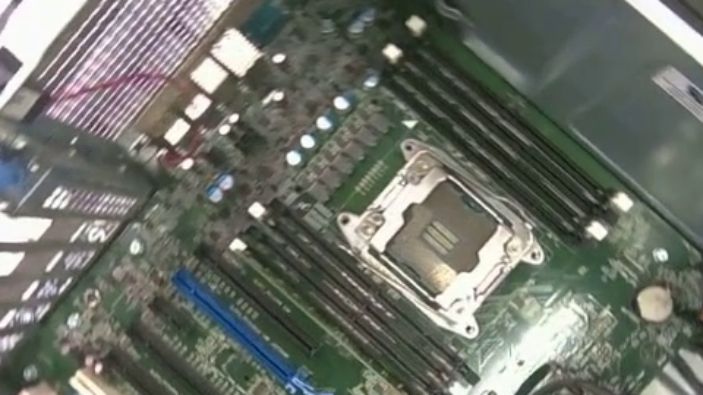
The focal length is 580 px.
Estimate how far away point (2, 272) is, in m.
0.262
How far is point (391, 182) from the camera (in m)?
0.327
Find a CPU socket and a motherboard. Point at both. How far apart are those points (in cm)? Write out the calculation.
CPU socket: pixel (438, 236), depth: about 32.8 cm
Motherboard: pixel (372, 246), depth: about 32.6 cm
Offset across the image: about 3.8 cm
Depth offset = 32.8 - 32.6 = 0.2 cm
Total distance = sqrt(offset across the image^2 + depth offset^2) = sqrt(3.8^2 + 0.2^2) = 3.8 cm
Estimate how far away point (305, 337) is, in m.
0.326
